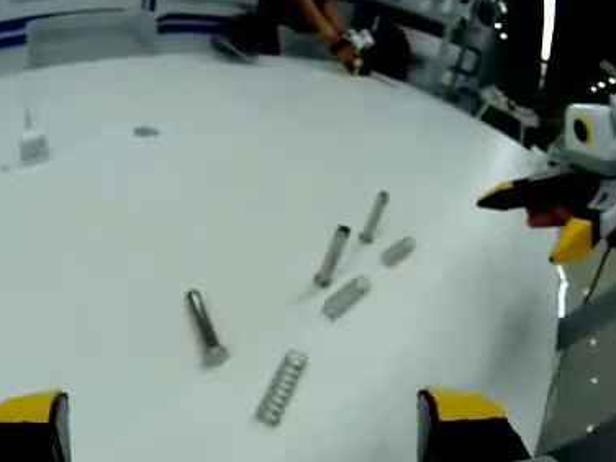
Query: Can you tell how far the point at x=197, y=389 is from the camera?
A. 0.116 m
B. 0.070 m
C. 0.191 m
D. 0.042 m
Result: C
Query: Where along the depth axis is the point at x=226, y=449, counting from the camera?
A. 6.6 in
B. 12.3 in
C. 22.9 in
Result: A
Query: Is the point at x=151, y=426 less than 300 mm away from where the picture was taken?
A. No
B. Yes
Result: B
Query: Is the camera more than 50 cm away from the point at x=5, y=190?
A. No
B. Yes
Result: A
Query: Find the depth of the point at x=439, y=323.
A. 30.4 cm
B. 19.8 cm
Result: A
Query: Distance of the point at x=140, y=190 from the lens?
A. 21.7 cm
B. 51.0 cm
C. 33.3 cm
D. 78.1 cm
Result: C
